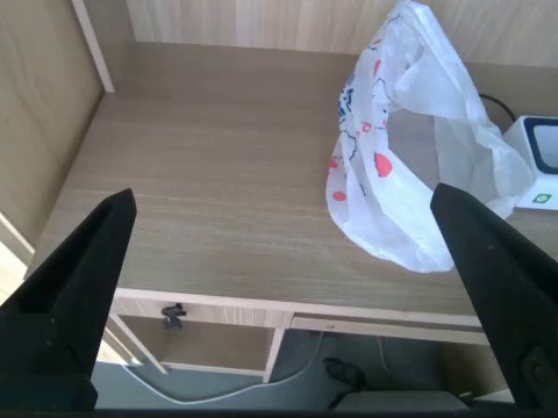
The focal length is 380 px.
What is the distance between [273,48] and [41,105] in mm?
394

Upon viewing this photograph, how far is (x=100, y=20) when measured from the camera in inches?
20.66

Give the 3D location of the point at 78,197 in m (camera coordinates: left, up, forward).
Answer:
(0.254, 0.014, 0.470)

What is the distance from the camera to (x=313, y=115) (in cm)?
59.9

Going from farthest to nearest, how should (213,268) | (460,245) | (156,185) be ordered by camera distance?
(156,185)
(213,268)
(460,245)

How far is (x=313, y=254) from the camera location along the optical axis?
459 mm

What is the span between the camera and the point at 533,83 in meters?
0.688

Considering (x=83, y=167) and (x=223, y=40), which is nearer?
(x=83, y=167)

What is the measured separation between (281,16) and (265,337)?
28.63 inches

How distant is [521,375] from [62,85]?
55.5cm

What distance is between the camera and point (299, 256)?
17.97 inches

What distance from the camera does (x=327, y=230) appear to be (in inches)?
18.96

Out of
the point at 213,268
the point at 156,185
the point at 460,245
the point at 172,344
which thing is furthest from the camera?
the point at 172,344

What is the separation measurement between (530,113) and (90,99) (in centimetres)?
67.7

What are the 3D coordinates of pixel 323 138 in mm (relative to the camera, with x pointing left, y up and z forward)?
(-63, 101, 573)

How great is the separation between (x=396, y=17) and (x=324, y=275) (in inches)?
13.10

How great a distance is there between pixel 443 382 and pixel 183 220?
93.2cm

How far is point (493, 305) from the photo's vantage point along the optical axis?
0.336ft

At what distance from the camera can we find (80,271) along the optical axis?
0.088 m

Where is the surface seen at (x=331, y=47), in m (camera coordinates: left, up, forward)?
(-0.088, 0.276, 0.677)

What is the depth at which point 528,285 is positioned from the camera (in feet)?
0.297

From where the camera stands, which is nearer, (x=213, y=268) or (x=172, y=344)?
(x=213, y=268)

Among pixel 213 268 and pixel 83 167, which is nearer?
pixel 213 268
